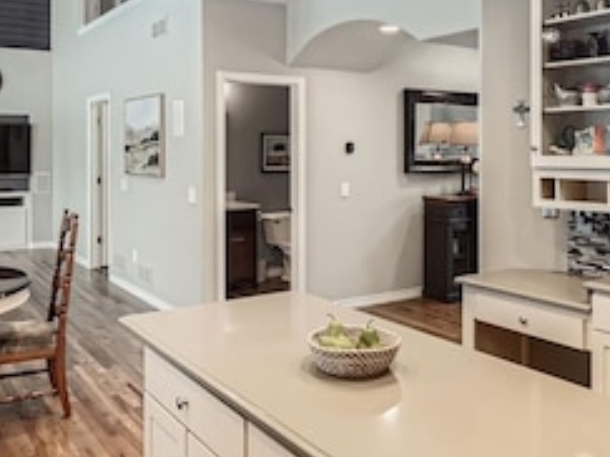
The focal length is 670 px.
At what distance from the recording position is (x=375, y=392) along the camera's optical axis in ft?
5.62

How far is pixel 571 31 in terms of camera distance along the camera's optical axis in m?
3.35

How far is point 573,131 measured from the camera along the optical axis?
3465mm

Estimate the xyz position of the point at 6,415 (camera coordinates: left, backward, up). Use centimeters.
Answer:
(165, -386, -101)

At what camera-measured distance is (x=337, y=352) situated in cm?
177

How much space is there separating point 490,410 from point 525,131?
2.40 meters

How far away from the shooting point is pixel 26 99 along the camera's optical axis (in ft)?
31.4

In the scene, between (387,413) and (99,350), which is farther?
(99,350)

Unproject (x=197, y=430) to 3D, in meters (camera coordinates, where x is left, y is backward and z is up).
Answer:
(0.30, -1.91, -0.54)

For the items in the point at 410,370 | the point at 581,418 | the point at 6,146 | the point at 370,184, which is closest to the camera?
the point at 581,418

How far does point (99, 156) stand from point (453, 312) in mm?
4549

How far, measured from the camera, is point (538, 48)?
10.9ft

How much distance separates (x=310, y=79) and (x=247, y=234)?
1.74 metres

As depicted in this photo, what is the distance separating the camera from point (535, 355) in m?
3.69

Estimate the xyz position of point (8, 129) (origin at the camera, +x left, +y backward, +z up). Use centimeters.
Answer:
(415, -930, 142)

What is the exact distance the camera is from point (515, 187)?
3.76 meters

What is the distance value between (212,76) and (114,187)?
2.64 m

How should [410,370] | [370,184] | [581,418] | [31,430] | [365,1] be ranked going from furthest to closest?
1. [370,184]
2. [365,1]
3. [31,430]
4. [410,370]
5. [581,418]

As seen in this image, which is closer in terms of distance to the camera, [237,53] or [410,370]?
[410,370]

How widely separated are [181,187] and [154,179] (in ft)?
2.15

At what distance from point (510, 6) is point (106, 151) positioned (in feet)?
17.7

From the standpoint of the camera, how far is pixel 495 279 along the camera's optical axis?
3.47m
